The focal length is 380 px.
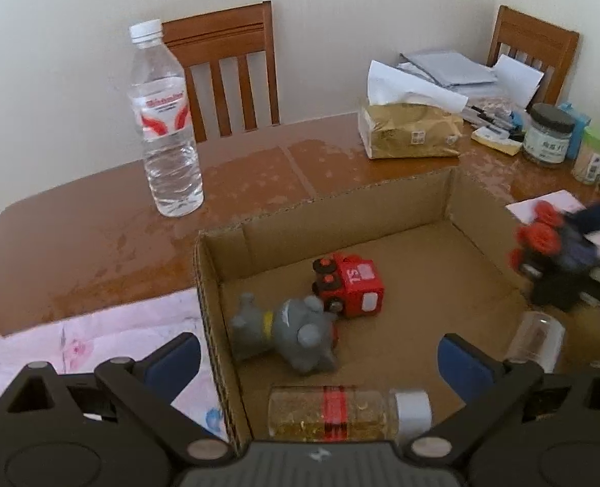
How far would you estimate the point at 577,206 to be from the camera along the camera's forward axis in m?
0.398

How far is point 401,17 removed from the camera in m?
1.130

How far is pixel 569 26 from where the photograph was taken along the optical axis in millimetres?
883

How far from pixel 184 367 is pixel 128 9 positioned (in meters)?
1.118

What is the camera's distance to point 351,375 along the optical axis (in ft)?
0.845

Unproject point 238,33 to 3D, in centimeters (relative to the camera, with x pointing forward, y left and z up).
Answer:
(98.4, 18.7, 61.3)

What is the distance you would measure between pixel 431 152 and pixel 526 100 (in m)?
0.908

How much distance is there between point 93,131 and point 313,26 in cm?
77.1

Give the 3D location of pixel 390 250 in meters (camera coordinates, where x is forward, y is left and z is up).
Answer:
(0.350, -0.084, -0.007)

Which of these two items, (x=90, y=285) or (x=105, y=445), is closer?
(x=105, y=445)

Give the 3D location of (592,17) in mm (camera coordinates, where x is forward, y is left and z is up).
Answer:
(777, -921, 734)

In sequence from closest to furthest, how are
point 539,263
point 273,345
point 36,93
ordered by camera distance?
1. point 539,263
2. point 273,345
3. point 36,93

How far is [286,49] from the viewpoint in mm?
1102

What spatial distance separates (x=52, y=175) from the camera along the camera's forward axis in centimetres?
106.9

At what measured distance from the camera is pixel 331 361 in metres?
0.250

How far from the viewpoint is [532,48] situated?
41.01 inches

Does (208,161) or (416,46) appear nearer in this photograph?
(208,161)

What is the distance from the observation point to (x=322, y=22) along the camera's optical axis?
3.526 ft

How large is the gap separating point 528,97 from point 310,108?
2.520 ft

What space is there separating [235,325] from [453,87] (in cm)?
106.4

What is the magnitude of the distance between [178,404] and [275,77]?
3.410ft

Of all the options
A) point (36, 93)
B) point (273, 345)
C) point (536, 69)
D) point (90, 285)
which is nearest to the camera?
point (273, 345)

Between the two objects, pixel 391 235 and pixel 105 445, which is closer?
pixel 105 445
